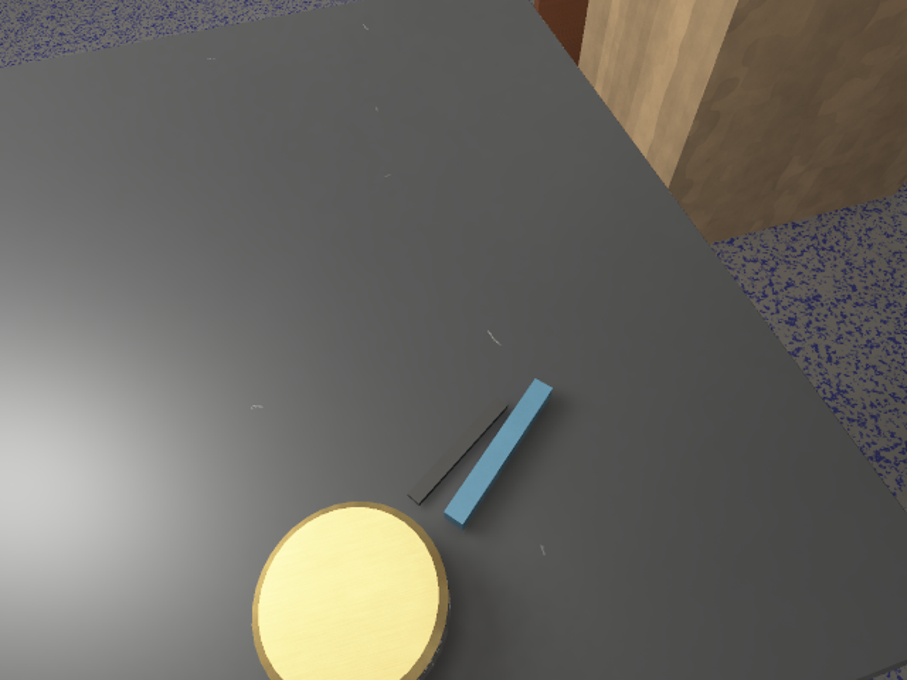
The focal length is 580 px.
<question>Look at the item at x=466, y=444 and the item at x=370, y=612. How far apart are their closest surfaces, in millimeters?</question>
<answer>13 millimeters</answer>
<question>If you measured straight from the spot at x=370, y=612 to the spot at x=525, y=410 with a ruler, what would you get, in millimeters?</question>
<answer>130 millimeters</answer>
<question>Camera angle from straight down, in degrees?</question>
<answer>33 degrees</answer>
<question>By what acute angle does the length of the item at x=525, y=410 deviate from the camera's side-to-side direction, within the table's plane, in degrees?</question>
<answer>56 degrees</answer>
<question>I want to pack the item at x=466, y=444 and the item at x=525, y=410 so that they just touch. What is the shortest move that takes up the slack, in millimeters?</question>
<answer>6 millimeters</answer>
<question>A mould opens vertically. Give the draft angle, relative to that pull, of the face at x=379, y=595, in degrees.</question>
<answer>90 degrees</answer>
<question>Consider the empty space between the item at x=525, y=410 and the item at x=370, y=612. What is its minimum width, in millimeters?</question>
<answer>16 millimeters</answer>
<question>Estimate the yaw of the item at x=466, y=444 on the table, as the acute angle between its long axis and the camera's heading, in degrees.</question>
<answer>44 degrees</answer>
